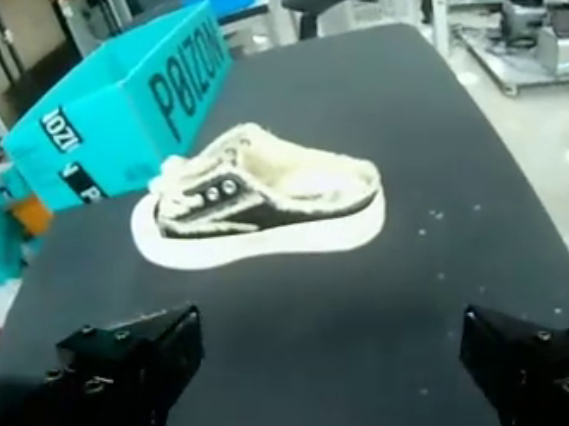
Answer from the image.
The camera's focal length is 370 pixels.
From this vantage point, how far off is the spot at (232, 383)? 26.3 cm.
What distance is the spot at (107, 2) from the camera at? 299.0 cm.
Please estimate how far the spot at (470, 413) lies from the spot at (449, 236). 15.5 cm.
